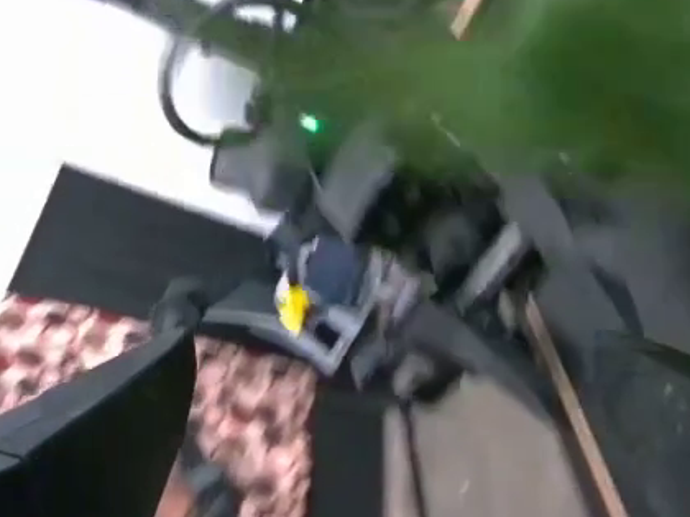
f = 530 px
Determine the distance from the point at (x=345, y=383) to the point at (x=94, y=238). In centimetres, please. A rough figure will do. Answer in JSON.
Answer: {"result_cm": 139}
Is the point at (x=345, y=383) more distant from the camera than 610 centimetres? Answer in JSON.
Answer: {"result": false}
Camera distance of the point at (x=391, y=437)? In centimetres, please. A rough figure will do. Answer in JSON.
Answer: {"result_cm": 250}
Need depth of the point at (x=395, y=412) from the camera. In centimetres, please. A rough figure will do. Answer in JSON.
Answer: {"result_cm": 259}
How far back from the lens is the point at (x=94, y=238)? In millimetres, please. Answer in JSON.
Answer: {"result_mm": 2502}
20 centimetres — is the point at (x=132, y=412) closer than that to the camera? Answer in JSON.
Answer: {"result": true}
